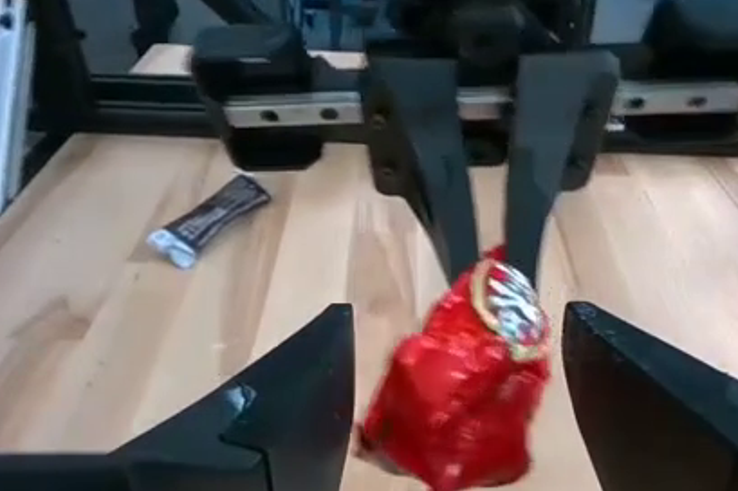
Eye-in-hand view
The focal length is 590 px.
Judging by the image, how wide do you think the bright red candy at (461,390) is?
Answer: About 2.6 cm
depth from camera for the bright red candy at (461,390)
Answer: About 9.3 cm
